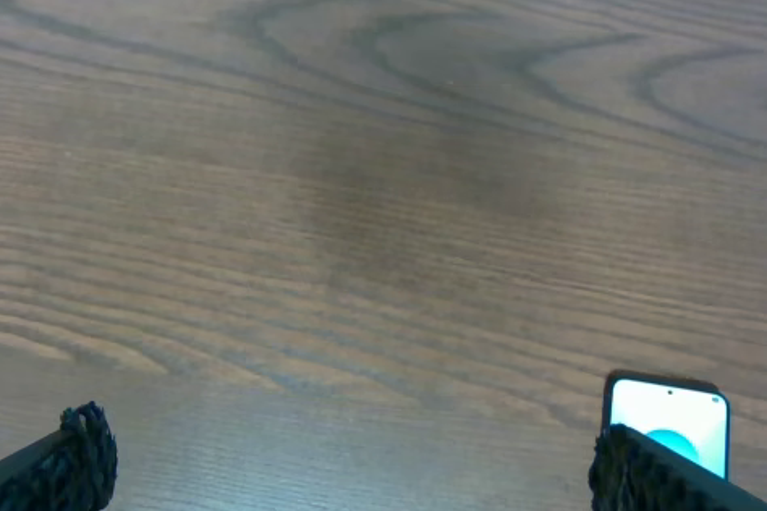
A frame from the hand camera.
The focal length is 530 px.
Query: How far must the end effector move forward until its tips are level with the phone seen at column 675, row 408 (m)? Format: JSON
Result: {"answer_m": 0.183}
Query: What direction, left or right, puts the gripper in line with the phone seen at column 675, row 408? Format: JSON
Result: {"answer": "right"}
